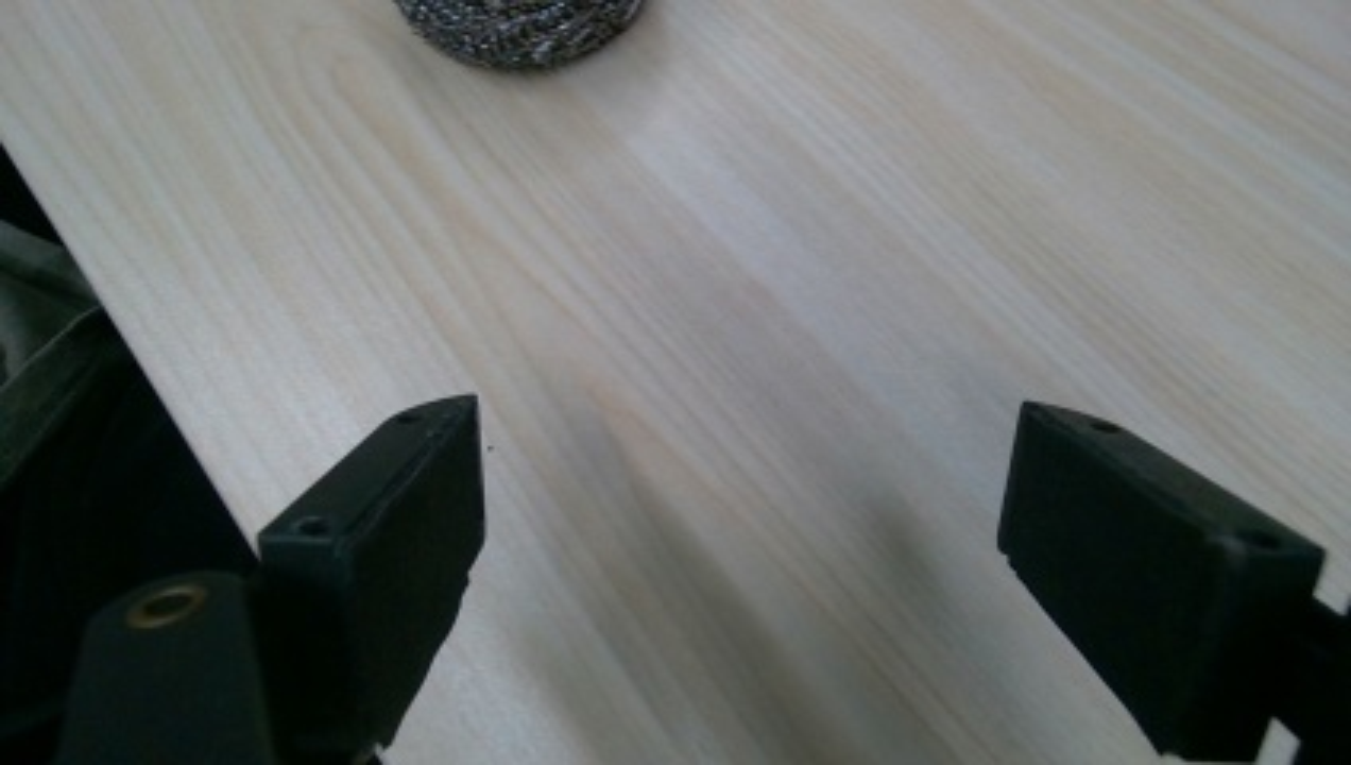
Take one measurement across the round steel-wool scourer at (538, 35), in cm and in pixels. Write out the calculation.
Real size ≈ 4.3 cm
Edge pixels: (419, 35), (616, 35)
Apparent size = 616 - 419 = 197 px
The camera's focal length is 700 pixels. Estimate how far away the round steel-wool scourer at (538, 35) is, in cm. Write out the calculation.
Depth = focal length · real size / apparent size = 700 · 4.3 / 197 = 15.3 cm
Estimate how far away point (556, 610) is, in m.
0.124
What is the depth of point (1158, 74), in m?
0.147
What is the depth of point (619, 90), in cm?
15.3
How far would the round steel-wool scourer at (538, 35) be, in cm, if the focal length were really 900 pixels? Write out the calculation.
Depth = focal length · real size / apparent size = 900 · 4.3 / 197 = 19.6 cm
